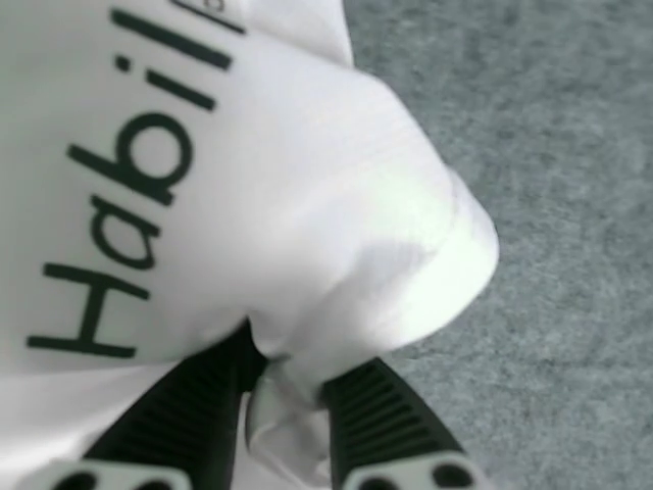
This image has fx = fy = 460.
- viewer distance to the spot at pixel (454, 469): 7.6 centimetres
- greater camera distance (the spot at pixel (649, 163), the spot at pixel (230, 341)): the spot at pixel (649, 163)
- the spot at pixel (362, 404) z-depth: 9.4 centimetres
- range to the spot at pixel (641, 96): 14.6 centimetres
